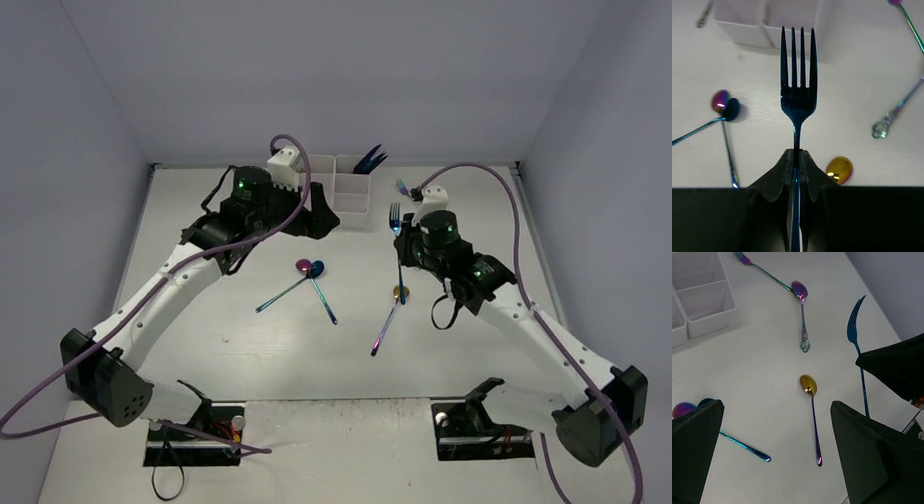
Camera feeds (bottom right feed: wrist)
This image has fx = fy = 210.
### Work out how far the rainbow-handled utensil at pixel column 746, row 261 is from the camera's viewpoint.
48.7 centimeters

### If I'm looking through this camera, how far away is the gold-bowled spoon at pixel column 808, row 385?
46.9 centimeters

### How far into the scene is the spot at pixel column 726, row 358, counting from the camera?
41.7 centimeters

